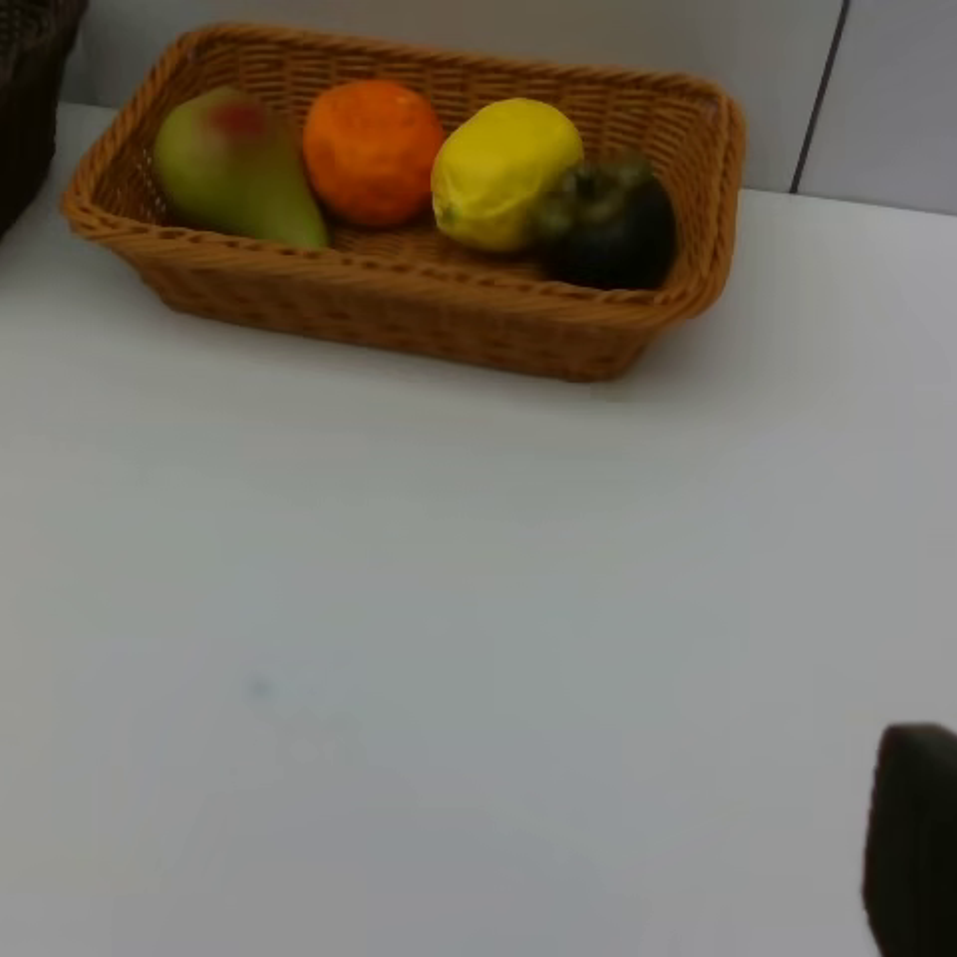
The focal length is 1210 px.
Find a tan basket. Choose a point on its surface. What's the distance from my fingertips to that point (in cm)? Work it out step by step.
Where the fingertips would meet: pixel (397, 785), depth ≈ 12.0 cm
Tan basket: pixel (387, 300), depth ≈ 52.3 cm
Ahead = object depth − fingertip depth = 52.3 − 12.0 = 40.3 cm
Right of the fingertips ≈ 0.4 cm
Down from the fingertips ≈ -10.9 cm
Total distance = √(ahead² + right² + down²) = √(40.3² + 0.4² + (-10.9)²) = 41.7 cm
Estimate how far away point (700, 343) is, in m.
0.577
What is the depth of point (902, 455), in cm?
53.0
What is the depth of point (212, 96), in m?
0.588
